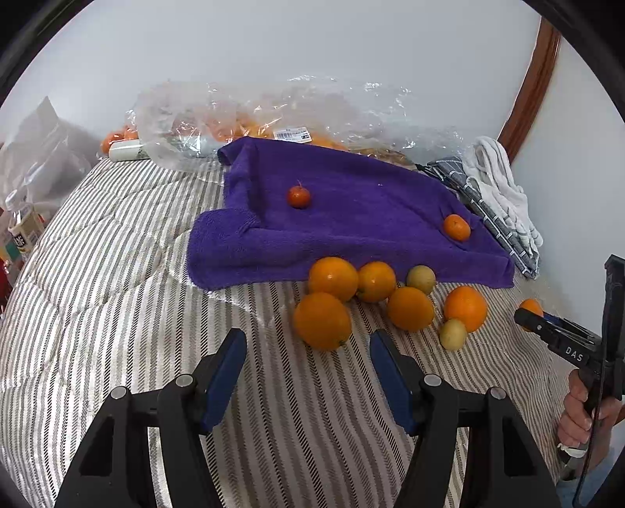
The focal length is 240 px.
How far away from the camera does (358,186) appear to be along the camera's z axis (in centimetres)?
31.4

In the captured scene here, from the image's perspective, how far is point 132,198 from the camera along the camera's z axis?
19.8cm

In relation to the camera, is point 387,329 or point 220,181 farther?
point 220,181

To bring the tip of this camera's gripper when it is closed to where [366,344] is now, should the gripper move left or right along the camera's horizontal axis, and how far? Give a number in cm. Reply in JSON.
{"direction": "right", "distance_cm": 3.9}

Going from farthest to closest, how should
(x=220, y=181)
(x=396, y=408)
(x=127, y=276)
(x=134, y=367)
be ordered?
(x=220, y=181) > (x=127, y=276) > (x=134, y=367) > (x=396, y=408)

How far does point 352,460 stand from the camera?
3.90 inches

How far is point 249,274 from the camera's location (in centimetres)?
15.8

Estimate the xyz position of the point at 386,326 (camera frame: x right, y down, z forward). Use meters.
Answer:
(0.057, 0.041, 0.171)

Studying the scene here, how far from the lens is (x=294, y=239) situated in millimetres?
153

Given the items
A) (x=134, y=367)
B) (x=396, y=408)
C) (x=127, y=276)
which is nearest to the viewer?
(x=396, y=408)

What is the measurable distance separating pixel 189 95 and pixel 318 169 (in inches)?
9.39

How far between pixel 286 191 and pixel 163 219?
5.29 inches

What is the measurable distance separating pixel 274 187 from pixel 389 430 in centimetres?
25.0

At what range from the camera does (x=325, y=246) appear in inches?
6.34

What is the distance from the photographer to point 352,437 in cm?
10.9

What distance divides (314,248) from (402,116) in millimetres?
389

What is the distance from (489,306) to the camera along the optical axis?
0.221 meters

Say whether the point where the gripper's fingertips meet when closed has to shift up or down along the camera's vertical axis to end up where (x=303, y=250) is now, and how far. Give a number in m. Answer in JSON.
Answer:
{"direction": "up", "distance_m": 0.048}

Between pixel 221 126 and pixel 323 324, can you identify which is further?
pixel 221 126

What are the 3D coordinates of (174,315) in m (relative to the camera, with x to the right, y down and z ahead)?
(-0.086, 0.028, 0.133)

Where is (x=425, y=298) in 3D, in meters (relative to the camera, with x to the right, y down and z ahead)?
(0.085, 0.020, 0.161)

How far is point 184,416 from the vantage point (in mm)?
55

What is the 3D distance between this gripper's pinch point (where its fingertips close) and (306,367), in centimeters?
2.3

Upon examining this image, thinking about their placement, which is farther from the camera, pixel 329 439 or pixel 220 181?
pixel 220 181

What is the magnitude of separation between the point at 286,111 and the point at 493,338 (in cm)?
43.2

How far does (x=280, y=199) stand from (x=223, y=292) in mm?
127

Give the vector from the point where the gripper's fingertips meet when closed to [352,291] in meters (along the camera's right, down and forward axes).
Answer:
(0.028, -0.021, 0.028)
